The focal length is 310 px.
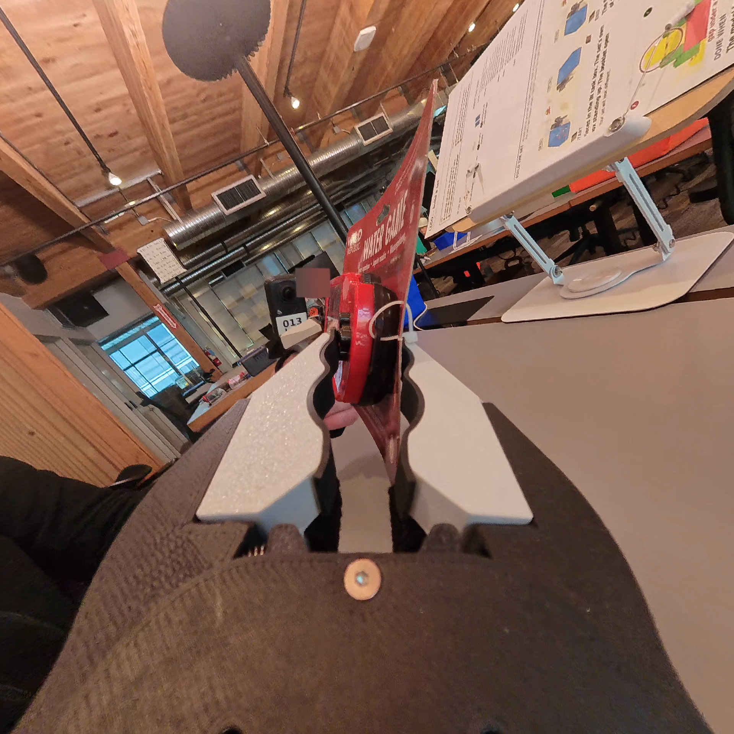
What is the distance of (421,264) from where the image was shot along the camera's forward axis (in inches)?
100.16

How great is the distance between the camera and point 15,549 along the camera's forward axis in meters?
0.314

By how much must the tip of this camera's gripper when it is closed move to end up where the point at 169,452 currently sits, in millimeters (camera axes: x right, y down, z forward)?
(-3072, 1336, 4629)

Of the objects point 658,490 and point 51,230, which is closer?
point 658,490

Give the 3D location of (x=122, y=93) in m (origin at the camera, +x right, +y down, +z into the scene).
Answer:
(-2.274, -2.545, 2.869)

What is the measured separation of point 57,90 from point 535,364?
4.142 m

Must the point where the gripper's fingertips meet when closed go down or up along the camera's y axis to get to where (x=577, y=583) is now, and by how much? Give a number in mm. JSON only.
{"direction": "down", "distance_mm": 52}

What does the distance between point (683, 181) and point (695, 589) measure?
157.51 inches

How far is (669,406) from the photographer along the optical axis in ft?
0.727

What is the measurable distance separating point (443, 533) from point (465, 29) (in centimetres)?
704.1

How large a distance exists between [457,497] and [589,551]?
0.081ft

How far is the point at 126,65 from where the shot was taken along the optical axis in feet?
8.067

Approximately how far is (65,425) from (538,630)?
96.3cm

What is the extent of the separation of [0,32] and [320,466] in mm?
3784

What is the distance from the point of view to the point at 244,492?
6.7 cm

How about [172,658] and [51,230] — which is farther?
[51,230]

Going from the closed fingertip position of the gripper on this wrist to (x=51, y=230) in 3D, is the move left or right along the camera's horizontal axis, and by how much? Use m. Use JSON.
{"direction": "left", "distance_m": 3.895}

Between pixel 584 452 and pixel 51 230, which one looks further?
pixel 51 230

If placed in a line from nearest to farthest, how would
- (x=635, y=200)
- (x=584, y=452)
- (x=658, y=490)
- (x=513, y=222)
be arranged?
(x=658, y=490) → (x=584, y=452) → (x=635, y=200) → (x=513, y=222)

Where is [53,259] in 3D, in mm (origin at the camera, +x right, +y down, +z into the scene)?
(-4224, -1451, 4152)

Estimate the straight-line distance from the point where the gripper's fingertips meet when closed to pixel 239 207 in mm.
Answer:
5223

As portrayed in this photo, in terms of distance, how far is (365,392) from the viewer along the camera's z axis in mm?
136

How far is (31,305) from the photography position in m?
4.115

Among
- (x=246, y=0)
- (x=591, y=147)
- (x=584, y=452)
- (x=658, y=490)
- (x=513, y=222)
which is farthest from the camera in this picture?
(x=246, y=0)

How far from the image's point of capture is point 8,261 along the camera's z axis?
324.6cm

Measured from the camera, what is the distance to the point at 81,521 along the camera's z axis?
1.225 ft

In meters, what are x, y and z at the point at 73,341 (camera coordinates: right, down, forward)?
(-4.382, -0.385, 4.594)
